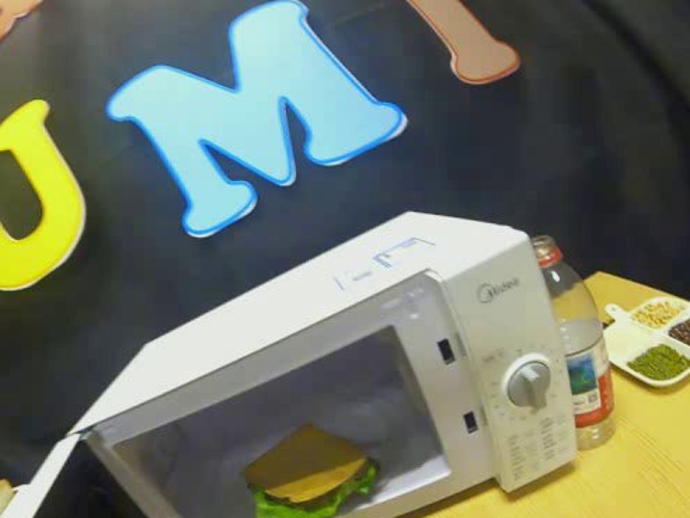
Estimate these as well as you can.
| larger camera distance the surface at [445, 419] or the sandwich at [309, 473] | sandwich at [309, 473] |
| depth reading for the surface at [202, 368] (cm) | 32.2 |
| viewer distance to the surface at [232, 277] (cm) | 65.0 |
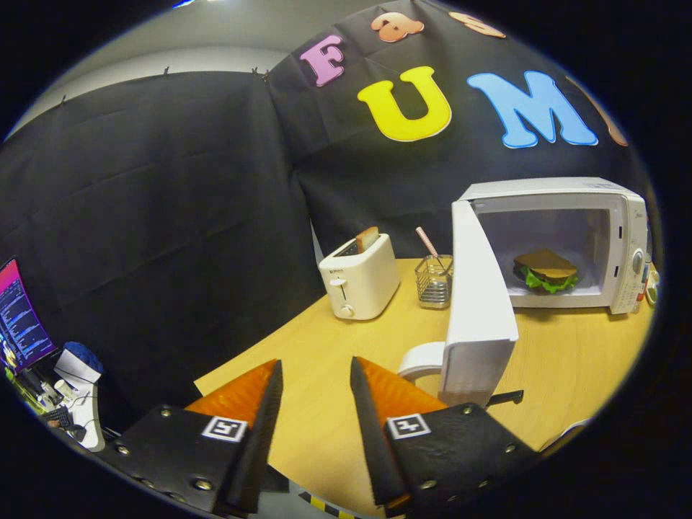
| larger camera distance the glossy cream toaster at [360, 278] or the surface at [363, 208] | surface at [363, 208] |
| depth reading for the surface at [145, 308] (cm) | 54.7 |
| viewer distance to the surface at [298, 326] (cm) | 56.1 |
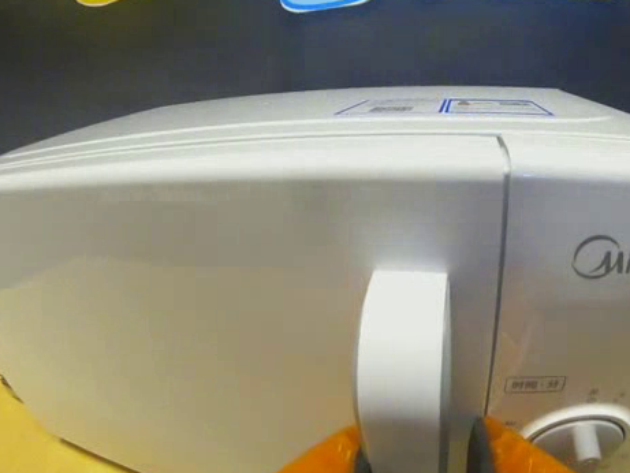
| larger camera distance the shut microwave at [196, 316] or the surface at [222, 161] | shut microwave at [196, 316] |
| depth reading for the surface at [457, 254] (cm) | 9.9 |
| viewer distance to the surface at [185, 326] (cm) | 13.8 |
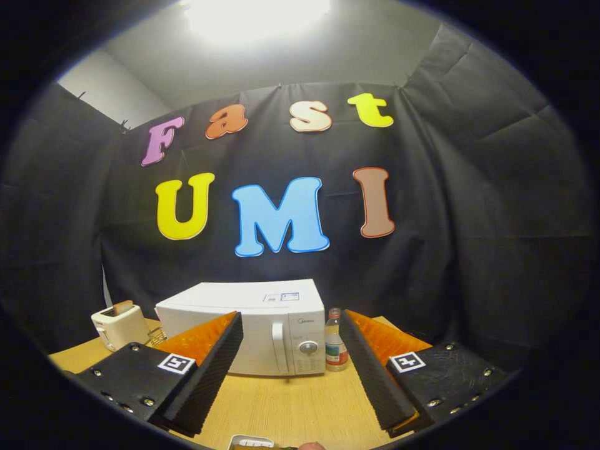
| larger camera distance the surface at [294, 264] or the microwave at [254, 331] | surface at [294, 264] |
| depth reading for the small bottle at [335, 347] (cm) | 37.3 |
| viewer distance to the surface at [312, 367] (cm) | 35.1 |
